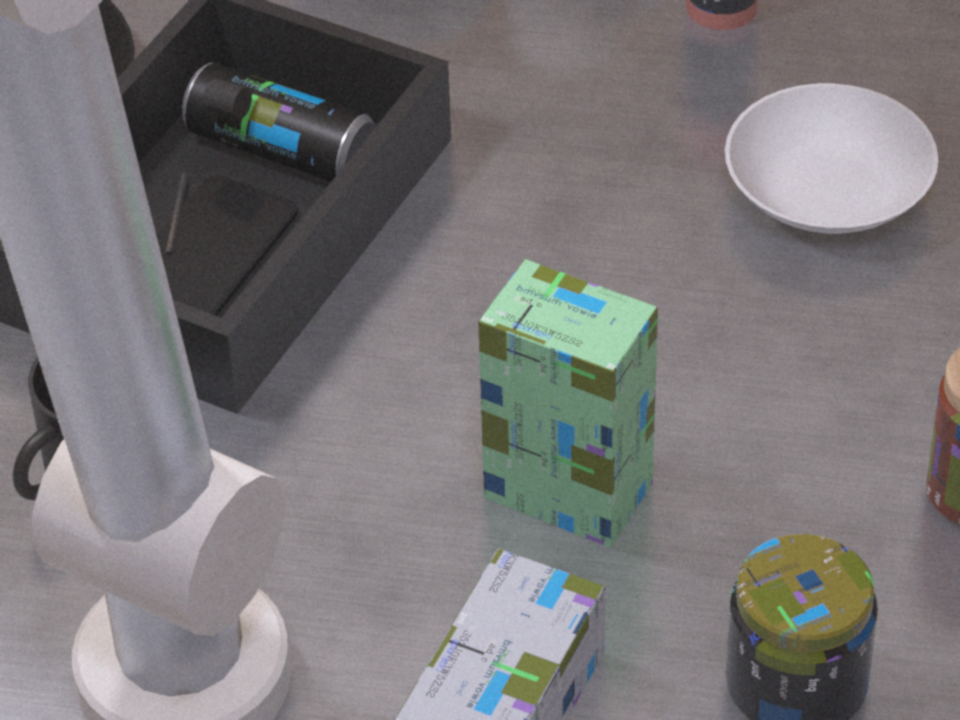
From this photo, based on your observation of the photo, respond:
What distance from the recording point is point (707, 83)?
216.1 cm

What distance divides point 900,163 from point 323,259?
0.420m

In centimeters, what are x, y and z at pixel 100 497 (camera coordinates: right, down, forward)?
(-20.8, 7.5, 161.0)

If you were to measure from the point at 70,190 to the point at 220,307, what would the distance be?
60.0cm

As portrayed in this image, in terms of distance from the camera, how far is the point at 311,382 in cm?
196.5

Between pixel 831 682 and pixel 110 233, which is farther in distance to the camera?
pixel 831 682

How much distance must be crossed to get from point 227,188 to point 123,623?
0.461m

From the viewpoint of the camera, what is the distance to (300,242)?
6.395 feet

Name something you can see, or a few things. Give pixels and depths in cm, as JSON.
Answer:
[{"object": "box", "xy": [568, 401], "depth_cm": 178.1}, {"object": "can", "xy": [279, 124], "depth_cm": 206.8}]

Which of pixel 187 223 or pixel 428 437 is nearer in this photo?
pixel 428 437

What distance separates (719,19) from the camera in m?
2.195

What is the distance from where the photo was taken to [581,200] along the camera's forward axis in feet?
6.821

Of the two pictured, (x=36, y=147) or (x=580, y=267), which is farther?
(x=580, y=267)

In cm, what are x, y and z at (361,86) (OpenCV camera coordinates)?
(-8.5, -19.7, 211.5)

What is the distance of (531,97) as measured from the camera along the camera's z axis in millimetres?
2155

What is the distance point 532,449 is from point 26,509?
33.4cm

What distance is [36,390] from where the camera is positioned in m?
1.880

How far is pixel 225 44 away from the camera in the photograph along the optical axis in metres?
2.156
